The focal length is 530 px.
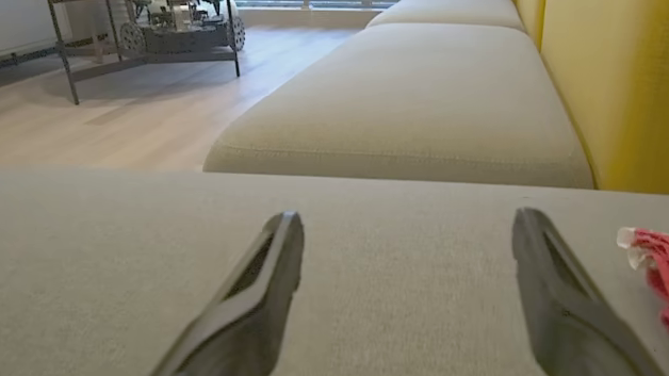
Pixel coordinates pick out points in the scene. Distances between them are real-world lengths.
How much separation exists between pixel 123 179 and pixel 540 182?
50.3cm

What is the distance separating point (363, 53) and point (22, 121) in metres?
1.520

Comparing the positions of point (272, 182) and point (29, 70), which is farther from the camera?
point (29, 70)

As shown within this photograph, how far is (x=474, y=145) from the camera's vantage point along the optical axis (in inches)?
27.84

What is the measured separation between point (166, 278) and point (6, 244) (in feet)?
0.528

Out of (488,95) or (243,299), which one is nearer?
(243,299)

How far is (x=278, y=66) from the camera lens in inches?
110.67

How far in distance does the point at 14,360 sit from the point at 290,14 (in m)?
4.024

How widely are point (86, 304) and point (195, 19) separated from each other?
3087 mm

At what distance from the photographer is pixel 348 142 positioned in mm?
744

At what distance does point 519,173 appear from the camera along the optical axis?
26.78 inches

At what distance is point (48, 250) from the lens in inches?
17.15

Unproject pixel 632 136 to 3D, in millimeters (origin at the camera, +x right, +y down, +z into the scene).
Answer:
(365, -63, 607)

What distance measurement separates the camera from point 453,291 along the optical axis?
344 millimetres

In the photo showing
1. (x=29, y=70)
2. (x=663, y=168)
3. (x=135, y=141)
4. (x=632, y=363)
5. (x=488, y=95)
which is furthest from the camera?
(x=29, y=70)

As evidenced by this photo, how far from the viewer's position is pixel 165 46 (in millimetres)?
2984

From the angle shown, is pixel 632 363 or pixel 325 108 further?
pixel 325 108

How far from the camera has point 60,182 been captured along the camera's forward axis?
0.579 meters

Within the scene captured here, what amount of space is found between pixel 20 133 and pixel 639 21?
2000 millimetres

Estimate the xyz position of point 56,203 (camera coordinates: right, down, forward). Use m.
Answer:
(-0.258, 0.015, 0.527)

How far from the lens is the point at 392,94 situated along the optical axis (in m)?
0.887

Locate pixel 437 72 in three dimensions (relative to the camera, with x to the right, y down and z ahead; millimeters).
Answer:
(201, -225, 1012)

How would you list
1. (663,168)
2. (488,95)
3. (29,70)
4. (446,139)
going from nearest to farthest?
(663,168) → (446,139) → (488,95) → (29,70)
